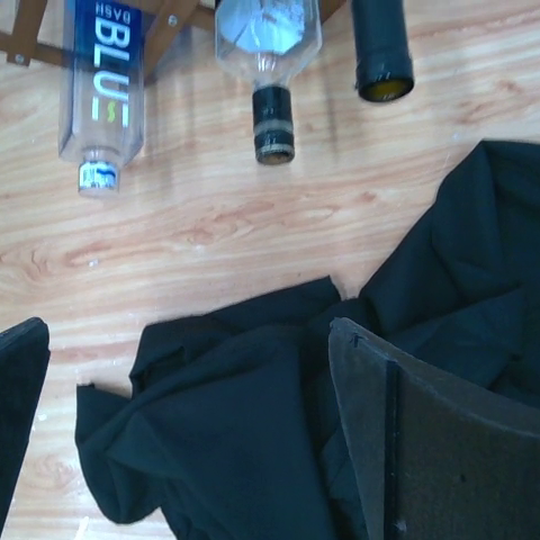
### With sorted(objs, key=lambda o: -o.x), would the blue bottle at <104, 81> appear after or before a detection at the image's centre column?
After

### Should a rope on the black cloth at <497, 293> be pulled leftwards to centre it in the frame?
Yes

